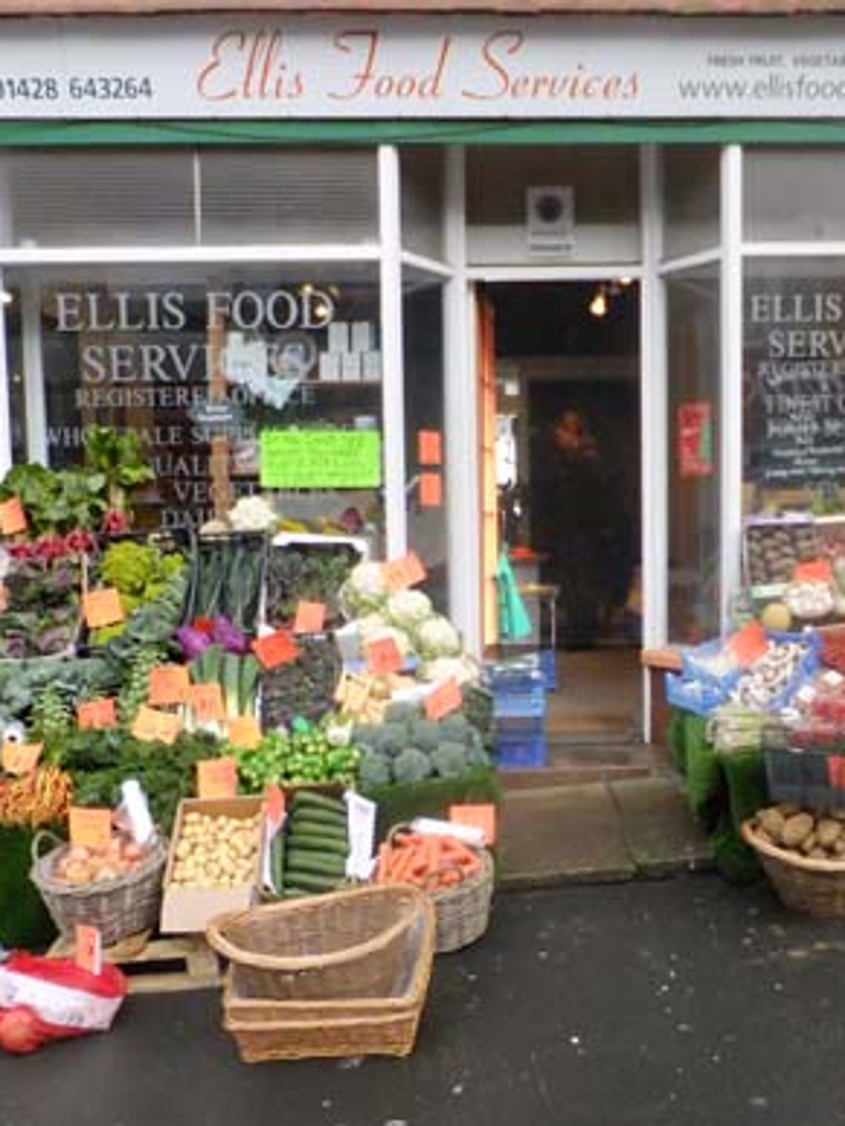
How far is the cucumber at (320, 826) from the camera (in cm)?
443.0
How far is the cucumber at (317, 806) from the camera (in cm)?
448.0
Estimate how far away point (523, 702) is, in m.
6.000
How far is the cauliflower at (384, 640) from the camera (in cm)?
530.5
